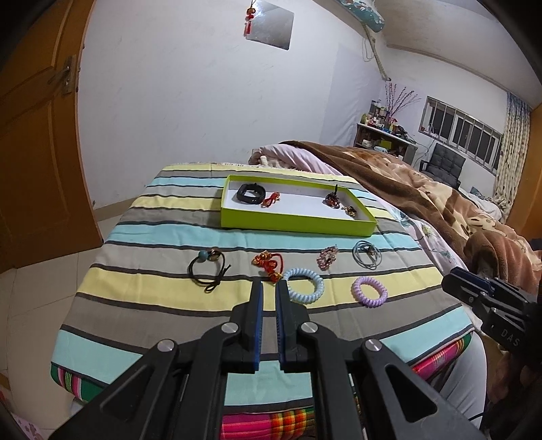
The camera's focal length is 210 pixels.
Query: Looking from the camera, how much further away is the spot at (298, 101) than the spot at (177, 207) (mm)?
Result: 1148 mm
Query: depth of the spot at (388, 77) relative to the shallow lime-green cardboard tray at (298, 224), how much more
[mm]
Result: 1528 mm
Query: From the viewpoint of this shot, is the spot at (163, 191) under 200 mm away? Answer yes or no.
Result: No
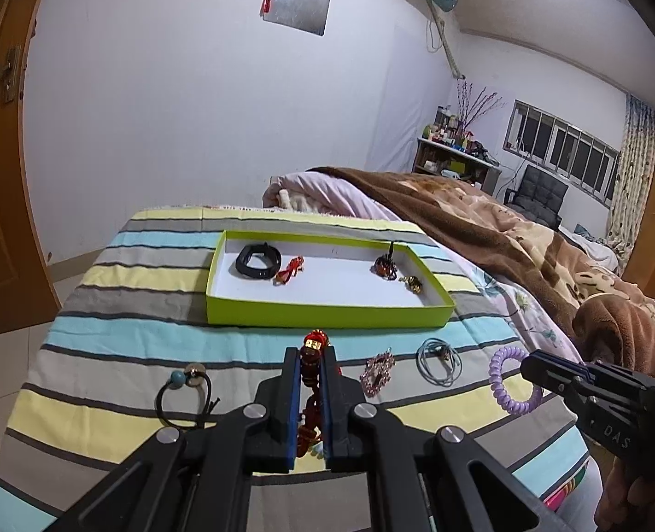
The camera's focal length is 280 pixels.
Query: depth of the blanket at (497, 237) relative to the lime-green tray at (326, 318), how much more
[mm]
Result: 478 mm
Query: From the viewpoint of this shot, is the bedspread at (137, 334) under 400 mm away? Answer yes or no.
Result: Yes
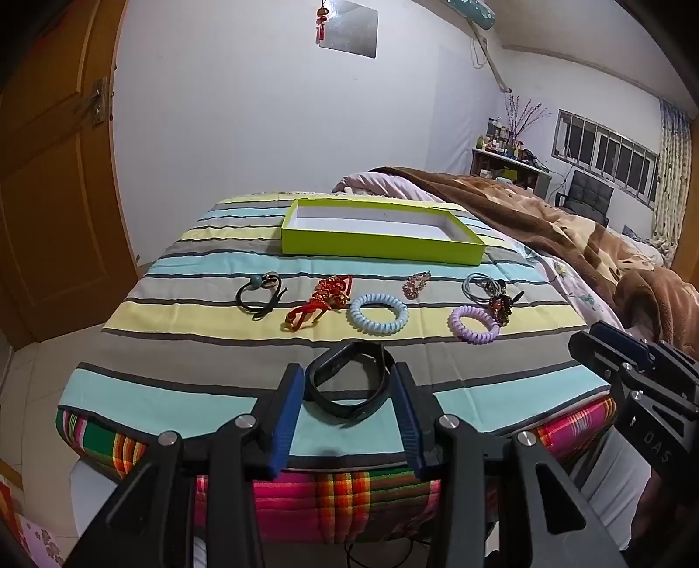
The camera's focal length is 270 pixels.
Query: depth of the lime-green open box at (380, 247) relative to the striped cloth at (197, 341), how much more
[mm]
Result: 128 mm
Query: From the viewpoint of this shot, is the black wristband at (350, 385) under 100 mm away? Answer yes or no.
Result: No
